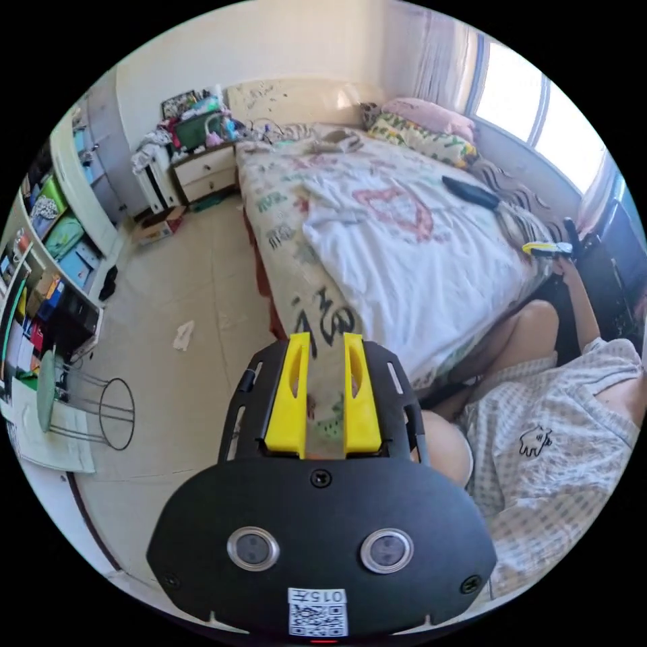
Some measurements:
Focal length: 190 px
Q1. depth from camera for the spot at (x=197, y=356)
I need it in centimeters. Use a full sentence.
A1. The estimated depth of the spot at (x=197, y=356) from the camera is 76.7 cm.

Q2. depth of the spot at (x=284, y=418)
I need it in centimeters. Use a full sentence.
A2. From where the picture was taken, the spot at (x=284, y=418) is about 6.9 cm away.

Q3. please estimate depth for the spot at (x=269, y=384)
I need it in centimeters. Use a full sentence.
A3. The distance between the lens and the spot at (x=269, y=384) is 8.3 cm.

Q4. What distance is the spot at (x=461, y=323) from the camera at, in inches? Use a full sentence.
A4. Looking through the camera, the spot at (x=461, y=323) is about 13.0 in away.

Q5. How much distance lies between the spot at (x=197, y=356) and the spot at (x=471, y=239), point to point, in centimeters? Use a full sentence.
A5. Between the spot at (x=197, y=356) and the spot at (x=471, y=239), the distance is 116.7 cm.

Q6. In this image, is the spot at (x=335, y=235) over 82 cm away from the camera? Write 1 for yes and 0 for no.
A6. 0

